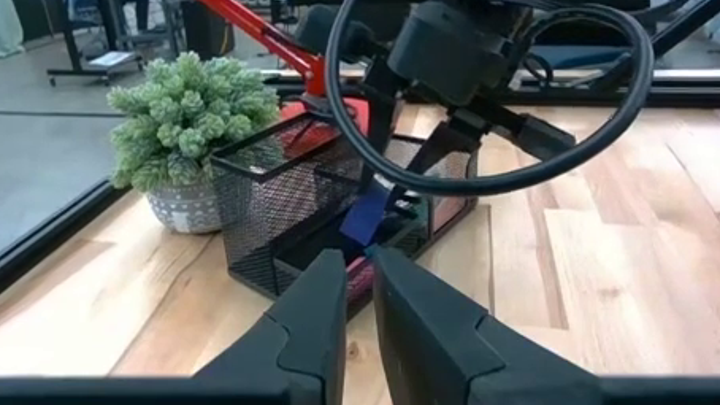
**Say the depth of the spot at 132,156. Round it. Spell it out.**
Thirty-six centimetres

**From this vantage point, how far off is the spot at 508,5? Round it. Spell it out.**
Twenty-seven centimetres

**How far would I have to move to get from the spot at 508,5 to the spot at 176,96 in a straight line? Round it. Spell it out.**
Twenty-four centimetres

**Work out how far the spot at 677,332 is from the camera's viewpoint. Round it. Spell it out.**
Thirty-two centimetres

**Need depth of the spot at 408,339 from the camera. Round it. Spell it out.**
Eight centimetres

